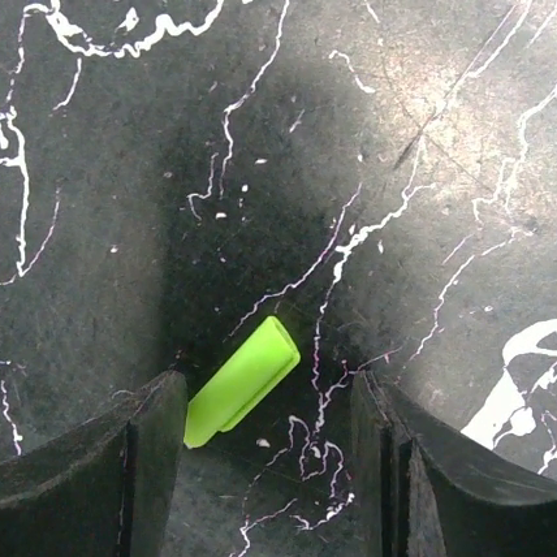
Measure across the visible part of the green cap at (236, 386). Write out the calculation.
True span ≈ 1.4 cm
Edge pixels: (218, 369), (255, 405)
Span in pixels = √((255 − 218)² + (405 − 369)²) = 52 px
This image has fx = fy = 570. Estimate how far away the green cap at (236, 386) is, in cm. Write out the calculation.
Depth = focal length × true span ÷ span in pixels = 570 × 1.4 ÷ 52 = 15.3 cm
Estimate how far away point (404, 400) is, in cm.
11.7
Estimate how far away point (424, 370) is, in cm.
15.4
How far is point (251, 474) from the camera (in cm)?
16.6
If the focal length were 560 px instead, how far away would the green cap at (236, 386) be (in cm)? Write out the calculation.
Depth = focal length × true span ÷ span in pixels = 560 × 1.4 ÷ 52 = 15.1 cm
